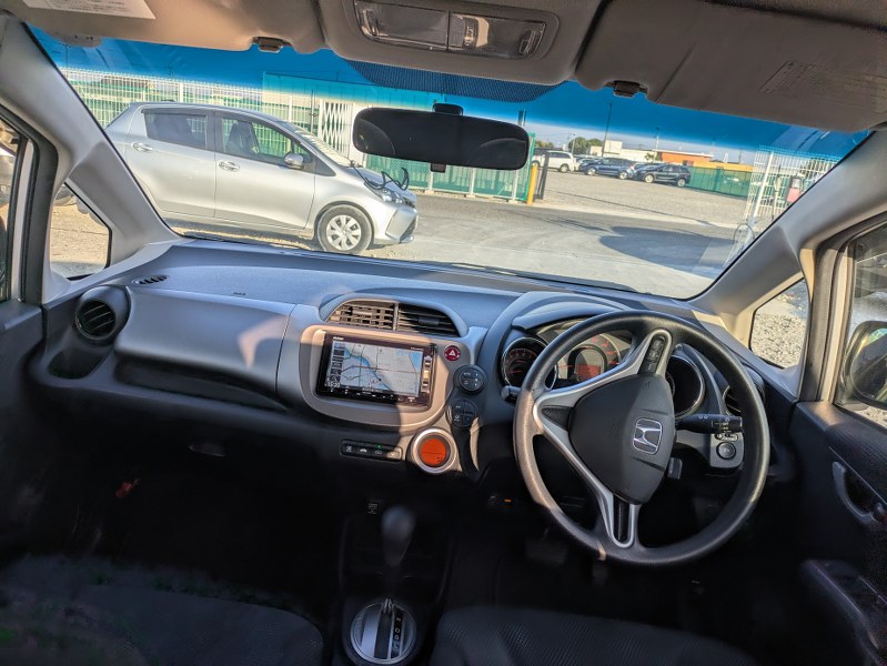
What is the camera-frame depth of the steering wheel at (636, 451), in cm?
96.0
